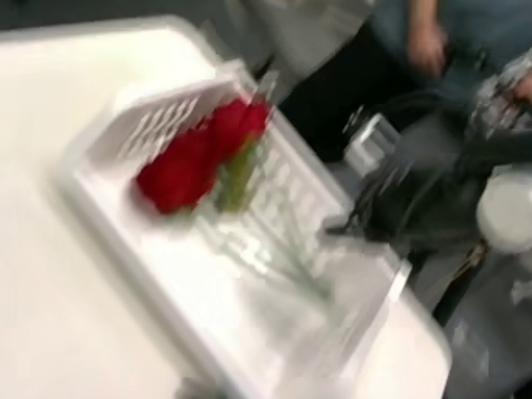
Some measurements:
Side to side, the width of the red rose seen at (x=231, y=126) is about 5.5 centimeters.
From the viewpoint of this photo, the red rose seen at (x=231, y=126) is 76.1 centimeters away.
